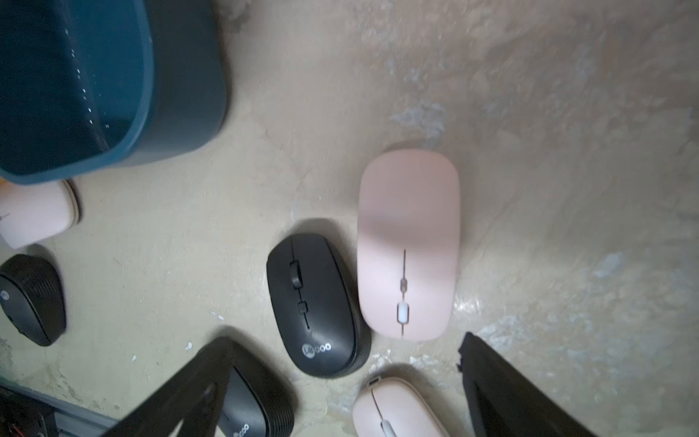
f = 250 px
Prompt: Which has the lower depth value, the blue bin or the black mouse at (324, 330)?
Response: The black mouse.

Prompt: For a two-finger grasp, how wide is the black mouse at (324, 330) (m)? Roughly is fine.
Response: About 0.06m.

